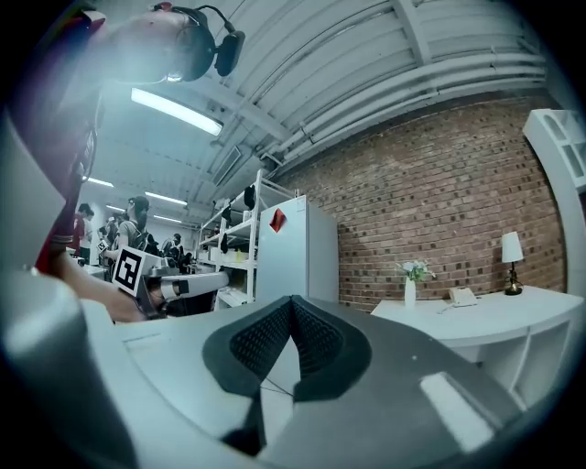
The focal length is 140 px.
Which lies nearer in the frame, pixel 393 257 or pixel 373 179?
pixel 393 257

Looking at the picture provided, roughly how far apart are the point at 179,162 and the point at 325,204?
2999 millimetres

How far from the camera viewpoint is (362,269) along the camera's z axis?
1.127 m

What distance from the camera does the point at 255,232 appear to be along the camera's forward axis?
1224 mm

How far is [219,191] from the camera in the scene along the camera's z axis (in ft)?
10.972

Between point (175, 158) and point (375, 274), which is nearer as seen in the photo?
point (375, 274)

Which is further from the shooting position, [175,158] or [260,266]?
[175,158]

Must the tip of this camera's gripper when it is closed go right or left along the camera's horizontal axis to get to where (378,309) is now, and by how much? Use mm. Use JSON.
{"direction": "right", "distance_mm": 573}

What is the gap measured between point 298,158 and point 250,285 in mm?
1822

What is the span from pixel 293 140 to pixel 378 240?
145.0 cm

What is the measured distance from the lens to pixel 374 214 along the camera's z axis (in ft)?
3.714

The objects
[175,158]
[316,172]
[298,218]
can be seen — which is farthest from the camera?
[175,158]

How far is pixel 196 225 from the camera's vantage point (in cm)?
486.5

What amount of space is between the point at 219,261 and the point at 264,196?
3.477 feet

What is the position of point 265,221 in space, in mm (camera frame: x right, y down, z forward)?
(-249, -86, 1168)

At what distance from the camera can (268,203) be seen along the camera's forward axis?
5.535 ft

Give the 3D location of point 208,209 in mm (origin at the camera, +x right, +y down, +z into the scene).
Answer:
(-2905, -742, 4223)

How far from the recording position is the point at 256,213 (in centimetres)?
126.5

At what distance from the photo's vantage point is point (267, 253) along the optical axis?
106.7cm

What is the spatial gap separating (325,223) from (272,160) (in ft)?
5.288

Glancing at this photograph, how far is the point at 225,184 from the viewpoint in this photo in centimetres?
268.3

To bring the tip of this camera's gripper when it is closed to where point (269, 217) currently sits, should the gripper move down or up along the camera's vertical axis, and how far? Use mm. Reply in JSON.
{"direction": "up", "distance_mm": 167}

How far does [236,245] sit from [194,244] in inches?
164.85

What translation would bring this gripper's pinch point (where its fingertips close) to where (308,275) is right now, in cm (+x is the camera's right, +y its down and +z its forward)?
(9.4, 22.3, 73.3)

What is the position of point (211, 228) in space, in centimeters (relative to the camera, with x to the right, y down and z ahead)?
(-202.7, -6.6, 312.4)

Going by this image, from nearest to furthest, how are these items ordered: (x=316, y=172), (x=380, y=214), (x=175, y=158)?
1. (x=380, y=214)
2. (x=316, y=172)
3. (x=175, y=158)

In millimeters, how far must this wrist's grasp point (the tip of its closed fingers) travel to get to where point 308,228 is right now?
805
